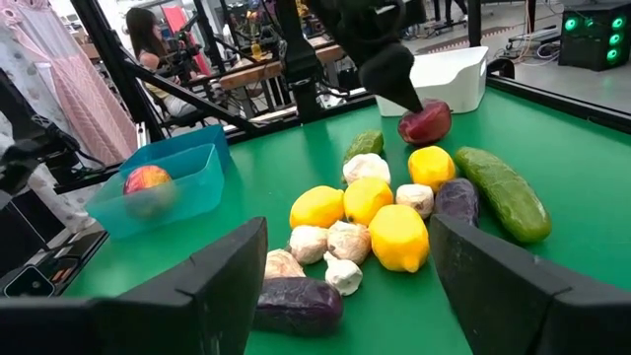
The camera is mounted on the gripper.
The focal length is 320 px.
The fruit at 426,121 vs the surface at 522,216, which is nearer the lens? the surface at 522,216
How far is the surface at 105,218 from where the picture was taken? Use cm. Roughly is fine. 48 centimeters
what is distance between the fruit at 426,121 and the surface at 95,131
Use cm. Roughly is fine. 322 centimeters
